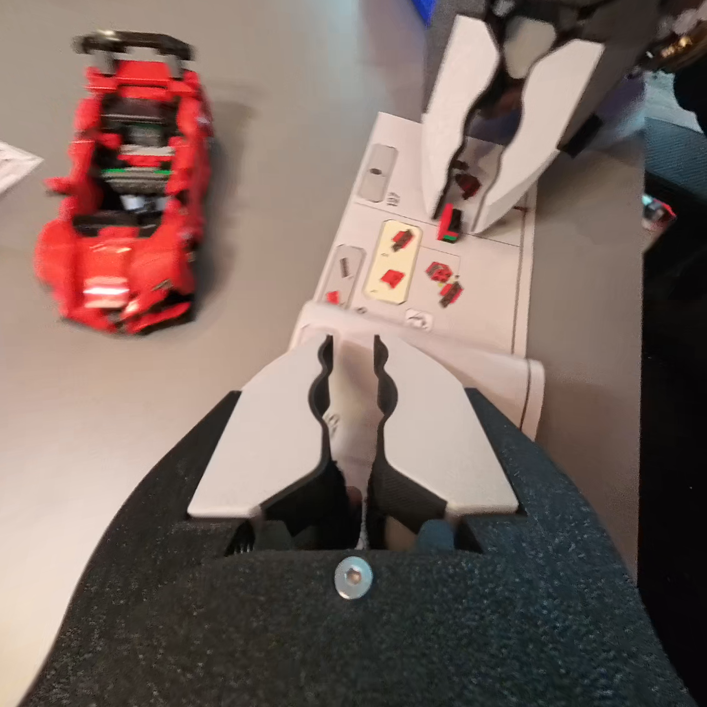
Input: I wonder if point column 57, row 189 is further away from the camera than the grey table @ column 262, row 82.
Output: No.
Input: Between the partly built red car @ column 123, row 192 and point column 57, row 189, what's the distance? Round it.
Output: 3 cm.
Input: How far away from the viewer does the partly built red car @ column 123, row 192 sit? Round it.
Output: 19 cm.
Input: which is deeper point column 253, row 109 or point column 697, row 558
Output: Point column 253, row 109.
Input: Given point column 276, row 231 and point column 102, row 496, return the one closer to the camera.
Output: Point column 102, row 496.
